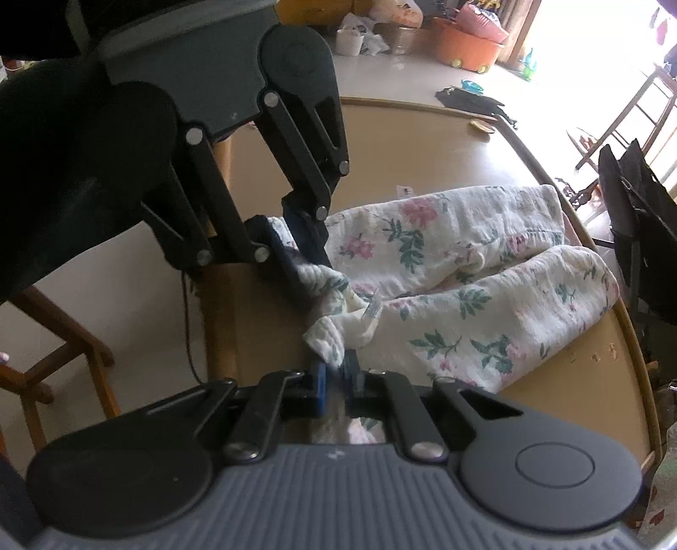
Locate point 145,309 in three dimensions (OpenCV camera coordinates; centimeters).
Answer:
(-45.7, 5.9, 65.8)

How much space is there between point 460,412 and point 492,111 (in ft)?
3.802

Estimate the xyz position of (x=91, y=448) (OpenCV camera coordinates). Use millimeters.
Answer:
(-52, 35, 45)

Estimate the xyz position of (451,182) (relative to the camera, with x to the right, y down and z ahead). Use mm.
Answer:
(112, -99, 279)

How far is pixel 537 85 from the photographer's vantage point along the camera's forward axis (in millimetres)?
2029

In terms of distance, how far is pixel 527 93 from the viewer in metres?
1.788

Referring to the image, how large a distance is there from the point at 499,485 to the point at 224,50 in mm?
163

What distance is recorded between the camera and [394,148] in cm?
29.0

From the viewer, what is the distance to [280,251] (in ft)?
0.513

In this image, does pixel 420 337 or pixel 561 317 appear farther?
pixel 561 317

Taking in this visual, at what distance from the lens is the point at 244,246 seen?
0.443 ft

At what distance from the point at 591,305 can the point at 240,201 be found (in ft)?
0.998

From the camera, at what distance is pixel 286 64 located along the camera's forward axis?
0.118 meters

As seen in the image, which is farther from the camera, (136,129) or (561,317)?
(561,317)

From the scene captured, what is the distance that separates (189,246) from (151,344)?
633 millimetres

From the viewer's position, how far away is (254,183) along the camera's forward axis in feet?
0.783

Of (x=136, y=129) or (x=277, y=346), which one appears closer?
(x=136, y=129)

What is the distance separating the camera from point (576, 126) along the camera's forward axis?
1.684 metres

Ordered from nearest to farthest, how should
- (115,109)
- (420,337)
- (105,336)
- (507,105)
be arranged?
(115,109) < (420,337) < (105,336) < (507,105)

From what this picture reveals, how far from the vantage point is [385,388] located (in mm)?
89

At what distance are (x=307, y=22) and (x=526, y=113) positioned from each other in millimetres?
1520

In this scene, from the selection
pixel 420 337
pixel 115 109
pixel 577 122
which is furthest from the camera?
pixel 577 122

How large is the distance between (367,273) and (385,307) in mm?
39
